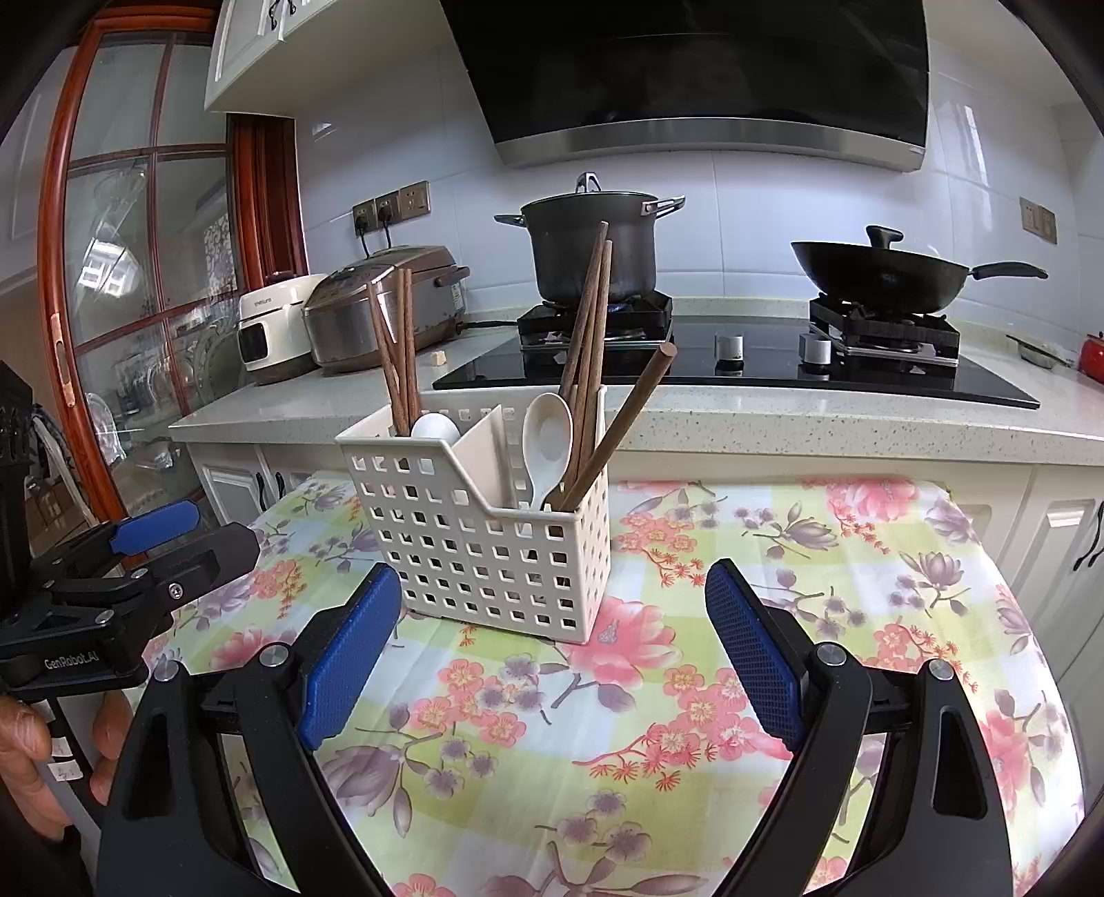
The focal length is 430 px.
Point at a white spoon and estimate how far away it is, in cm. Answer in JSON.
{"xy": [546, 431], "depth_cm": 25.7}
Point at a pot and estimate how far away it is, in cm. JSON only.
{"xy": [561, 225], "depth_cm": 52.4}
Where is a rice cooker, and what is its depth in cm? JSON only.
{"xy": [274, 341], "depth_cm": 76.4}
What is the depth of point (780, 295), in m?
0.782
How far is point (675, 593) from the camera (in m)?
0.290
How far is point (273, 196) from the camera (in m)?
0.934
